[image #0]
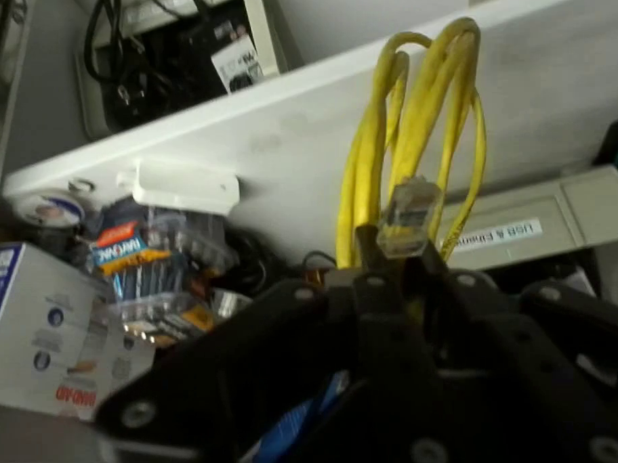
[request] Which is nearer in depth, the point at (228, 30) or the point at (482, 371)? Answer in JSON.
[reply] {"estimate": "point at (482, 371)"}
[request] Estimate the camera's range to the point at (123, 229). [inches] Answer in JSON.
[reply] {"estimate_in": 14.9}
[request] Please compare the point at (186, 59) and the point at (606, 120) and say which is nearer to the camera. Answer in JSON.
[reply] {"estimate": "point at (606, 120)"}
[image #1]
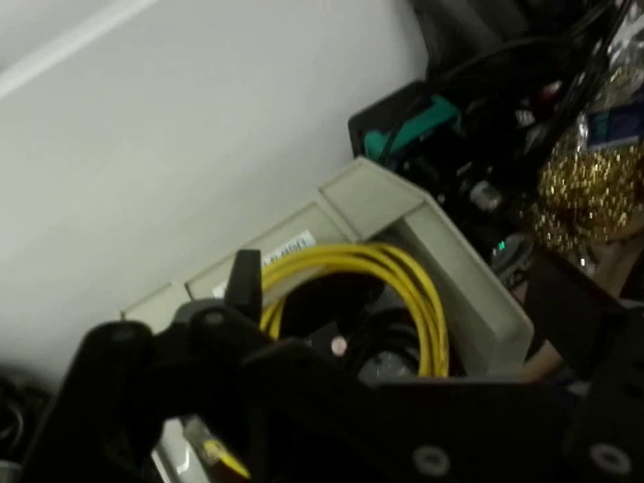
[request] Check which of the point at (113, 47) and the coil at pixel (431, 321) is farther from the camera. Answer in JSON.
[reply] {"estimate": "coil at pixel (431, 321)"}
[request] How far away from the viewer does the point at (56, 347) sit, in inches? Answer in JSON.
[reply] {"estimate_in": 14.9}
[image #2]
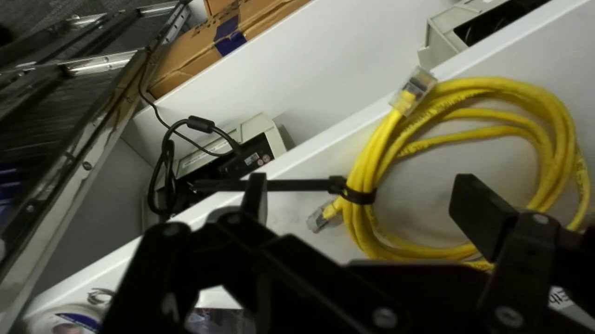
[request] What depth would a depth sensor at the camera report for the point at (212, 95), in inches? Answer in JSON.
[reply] {"estimate_in": 21.1}
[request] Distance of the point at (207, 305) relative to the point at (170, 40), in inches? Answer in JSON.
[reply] {"estimate_in": 29.9}
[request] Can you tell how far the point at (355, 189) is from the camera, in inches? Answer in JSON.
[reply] {"estimate_in": 8.2}
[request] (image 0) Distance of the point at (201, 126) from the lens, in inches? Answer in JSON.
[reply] {"estimate_in": 13.0}
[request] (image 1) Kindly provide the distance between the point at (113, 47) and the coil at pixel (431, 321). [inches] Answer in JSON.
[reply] {"estimate_in": 9.3}
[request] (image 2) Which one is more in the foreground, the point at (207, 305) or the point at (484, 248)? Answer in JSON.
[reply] {"estimate": "point at (484, 248)"}
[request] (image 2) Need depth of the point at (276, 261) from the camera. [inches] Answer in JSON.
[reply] {"estimate_in": 3.4}
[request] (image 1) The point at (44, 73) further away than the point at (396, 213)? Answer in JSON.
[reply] {"estimate": false}
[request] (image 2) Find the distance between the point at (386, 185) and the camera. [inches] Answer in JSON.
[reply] {"estimate_in": 9.3}
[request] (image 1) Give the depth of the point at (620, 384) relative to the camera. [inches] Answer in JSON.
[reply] {"estimate_in": 3.4}
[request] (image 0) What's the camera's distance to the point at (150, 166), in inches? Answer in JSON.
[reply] {"estimate_in": 14.0}
